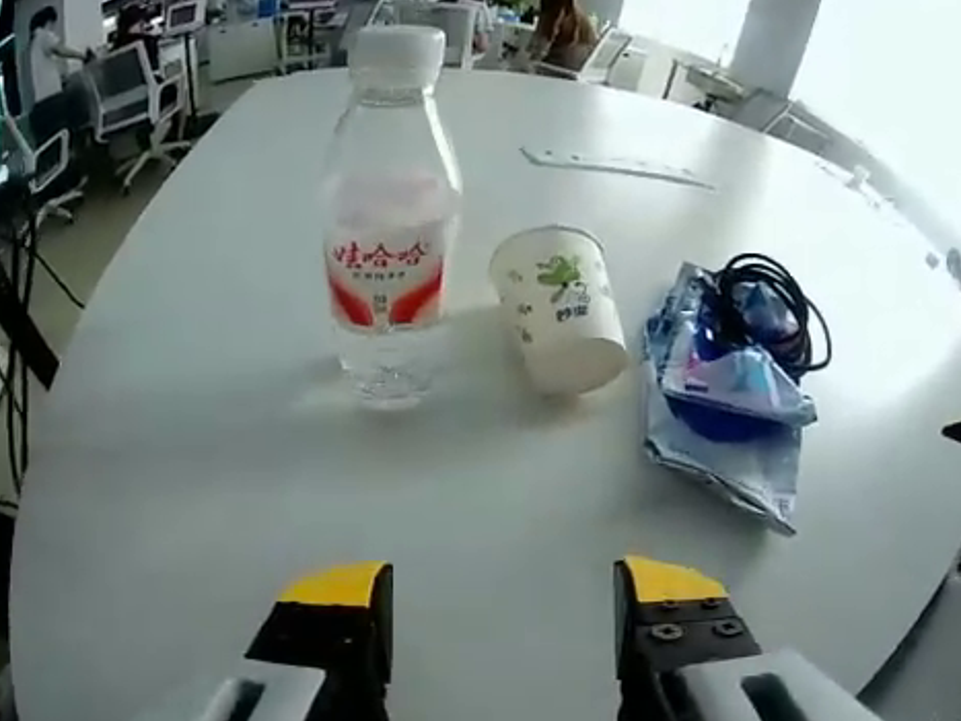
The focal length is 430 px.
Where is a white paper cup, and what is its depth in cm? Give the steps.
Position in the image: (548, 270)
Opposite edges: (538, 229), (580, 393)
Apparent size = √((580 − 538)² + (393 − 229)²) = 169 px
Real size ≈ 9.5 cm
Distance = focal length × real size / apparent size = 430 × 9.5 / 169 = 24.2 cm
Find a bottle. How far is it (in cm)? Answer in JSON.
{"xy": [394, 188], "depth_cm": 12.9}
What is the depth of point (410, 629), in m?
0.15
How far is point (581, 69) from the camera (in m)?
1.98
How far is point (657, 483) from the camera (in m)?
0.21
